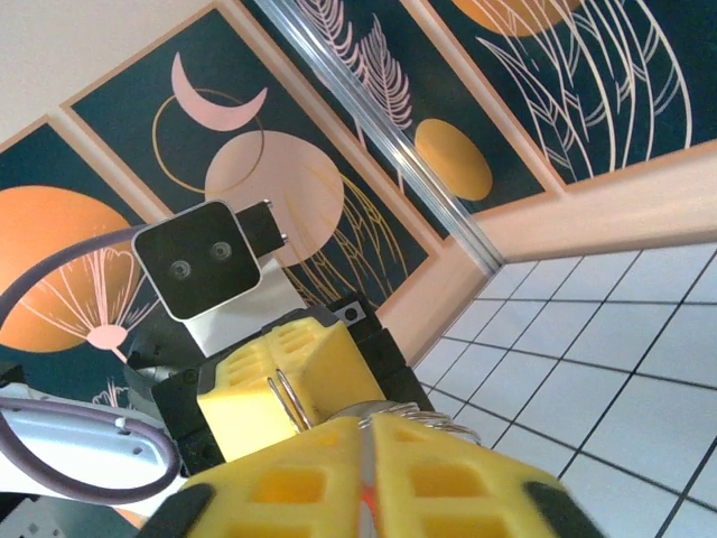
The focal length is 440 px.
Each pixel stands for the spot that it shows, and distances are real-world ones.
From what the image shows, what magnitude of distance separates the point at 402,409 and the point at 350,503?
6.2 cm

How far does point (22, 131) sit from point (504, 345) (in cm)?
81.5

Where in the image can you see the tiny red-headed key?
(364,493)

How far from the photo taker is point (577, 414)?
45.8 centimetres

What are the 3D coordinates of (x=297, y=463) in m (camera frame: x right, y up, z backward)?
(-0.010, -0.030, -0.070)

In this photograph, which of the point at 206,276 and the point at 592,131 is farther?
the point at 592,131

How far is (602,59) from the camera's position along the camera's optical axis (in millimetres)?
481

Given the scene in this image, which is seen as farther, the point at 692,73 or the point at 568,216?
the point at 568,216

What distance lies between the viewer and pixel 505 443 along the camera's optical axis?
500 mm

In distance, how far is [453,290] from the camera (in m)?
0.91

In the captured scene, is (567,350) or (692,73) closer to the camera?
(692,73)

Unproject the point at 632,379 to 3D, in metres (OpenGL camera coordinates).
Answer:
(0.277, -0.107, -0.442)

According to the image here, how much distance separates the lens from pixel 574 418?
0.46m

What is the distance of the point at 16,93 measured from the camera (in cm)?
68.7

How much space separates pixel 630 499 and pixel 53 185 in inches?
33.44

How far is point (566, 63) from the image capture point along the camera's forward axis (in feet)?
1.68

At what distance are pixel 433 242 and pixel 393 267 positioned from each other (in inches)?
3.96

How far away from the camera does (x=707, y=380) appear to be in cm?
38.4
